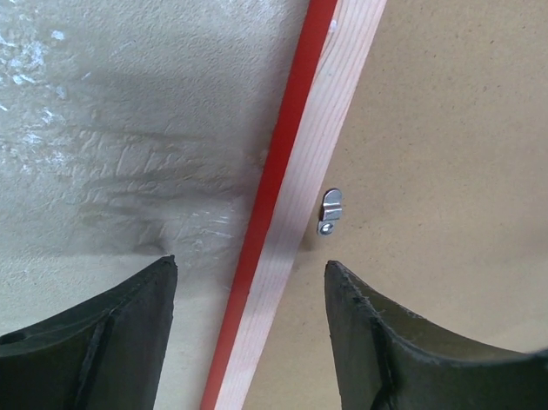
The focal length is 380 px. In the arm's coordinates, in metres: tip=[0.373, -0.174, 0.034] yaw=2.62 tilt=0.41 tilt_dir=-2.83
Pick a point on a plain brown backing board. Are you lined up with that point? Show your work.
Plain brown backing board: pixel (481, 171)
Spot straight below the gripper: (249, 262)
Offset right in the image: about 0.109 m
Offset up in the image: about 0.025 m
Image right, in the arm's axes = (cos(yaw), sin(yaw)) = (cos(2.62), sin(2.62)) = (-0.867, 0.498)
Image up, in the arm's axes = (-sin(yaw), cos(yaw)) = (-0.498, -0.867)
Move = offset right * image right + offset up * image up = 0.109 * (-0.867, 0.498) + 0.025 * (-0.498, -0.867) = (-0.107, 0.033) m
Target = tip + move = (0.373, -0.174) + (-0.107, 0.033) = (0.266, -0.141) m
Distance to move = sqrt((-0.107)^2 + 0.033^2) = 0.112 m
Lined up (within 0.02 m)? 0.112 >= 0.02, so no
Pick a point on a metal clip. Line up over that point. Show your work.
Metal clip: pixel (330, 212)
Spot straight below the gripper: (249, 262)
Offset right in the image: about 0.035 m
Offset up in the image: about 0.015 m
Image right, in the arm's axes = (cos(yaw), sin(yaw)) = (cos(2.62), sin(2.62)) = (-0.867, 0.498)
Image up, in the arm's axes = (-sin(yaw), cos(yaw)) = (-0.498, -0.867)
Move = offset right * image right + offset up * image up = 0.035 * (-0.867, 0.498) + 0.015 * (-0.498, -0.867) = (-0.038, 0.004) m
Target = tip + move = (0.373, -0.174) + (-0.038, 0.004) = (0.335, -0.170) m
Distance to move = sqrt((-0.038)^2 + 0.004^2) = 0.038 m
Lined up before the move (within 0.02 m)? 0.038 >= 0.02, so no
